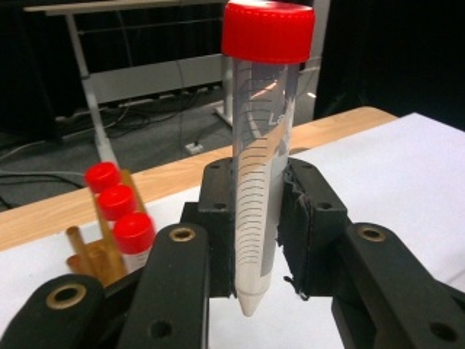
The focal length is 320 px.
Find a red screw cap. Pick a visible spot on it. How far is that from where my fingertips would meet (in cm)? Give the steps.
Where the fingertips would meet: pixel (255, 196), depth ≈ 11.4 cm
Red screw cap: pixel (268, 32), depth ≈ 6.2 cm
Forward = object depth - fingertip depth = 6.2 - 11.4 = -5.2 cm
Right of the fingertips ≈ -0.2 cm
Down from the fingertips ≈ -3.5 cm
Total distance = sqrt(forward^2 + right^2 + down^2) = sqrt((-5.2)^2 + (-0.2)^2 + (-3.5)^2) = 6.3 cm
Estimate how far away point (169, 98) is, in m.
2.237
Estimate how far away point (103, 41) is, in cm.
169.2
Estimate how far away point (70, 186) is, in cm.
142.9
